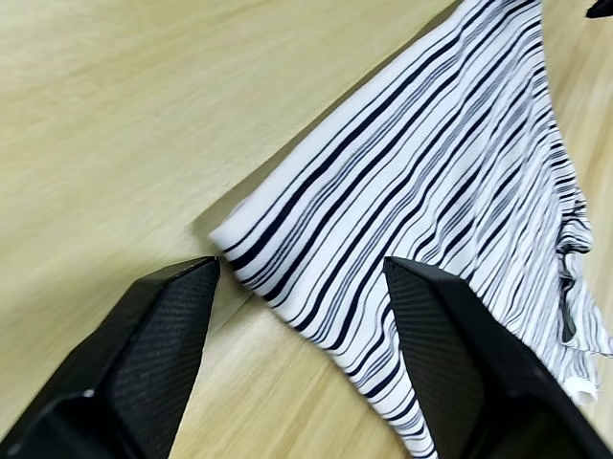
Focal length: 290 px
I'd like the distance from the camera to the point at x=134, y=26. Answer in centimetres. Its depth is about 8.9 cm.
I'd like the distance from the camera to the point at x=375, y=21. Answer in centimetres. Its depth is about 15.1 cm.
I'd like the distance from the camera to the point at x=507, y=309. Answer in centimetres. Its depth is about 21.7 cm.
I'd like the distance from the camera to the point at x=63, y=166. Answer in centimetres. Its depth is about 8.0 cm.
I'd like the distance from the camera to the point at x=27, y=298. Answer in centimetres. Its depth is about 7.6 cm.
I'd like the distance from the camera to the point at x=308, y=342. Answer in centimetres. Its depth is about 12.9 cm.
